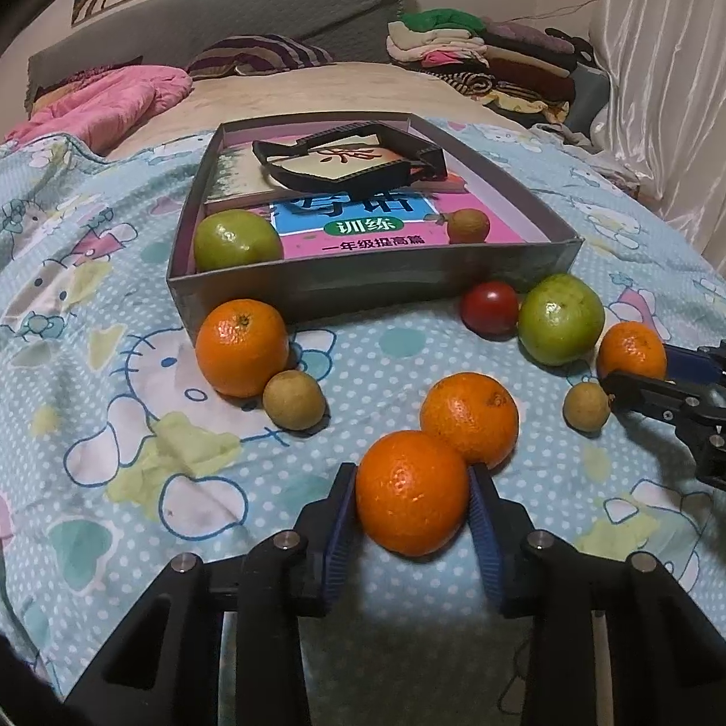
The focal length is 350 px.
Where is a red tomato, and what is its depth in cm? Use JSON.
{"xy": [490, 305], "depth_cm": 17.2}
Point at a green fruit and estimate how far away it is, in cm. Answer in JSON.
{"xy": [561, 320], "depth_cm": 15.1}
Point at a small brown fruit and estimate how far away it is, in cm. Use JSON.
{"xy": [586, 406], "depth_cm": 14.0}
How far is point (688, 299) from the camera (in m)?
0.230
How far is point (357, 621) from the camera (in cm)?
8.7
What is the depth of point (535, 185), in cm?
31.1
